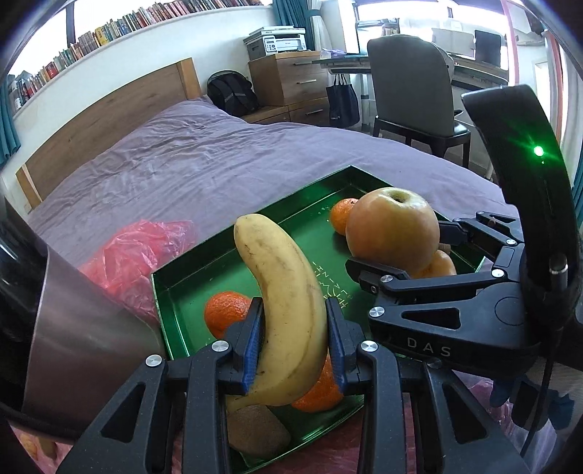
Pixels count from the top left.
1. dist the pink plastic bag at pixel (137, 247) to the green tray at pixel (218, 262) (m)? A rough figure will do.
0.11 m
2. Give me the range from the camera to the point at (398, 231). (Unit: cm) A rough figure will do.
13 cm
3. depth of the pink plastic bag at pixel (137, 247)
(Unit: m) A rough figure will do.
0.22 m
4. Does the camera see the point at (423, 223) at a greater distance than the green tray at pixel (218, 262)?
no
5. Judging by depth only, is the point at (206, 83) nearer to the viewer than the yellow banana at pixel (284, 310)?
no
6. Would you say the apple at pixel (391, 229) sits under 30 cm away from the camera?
yes
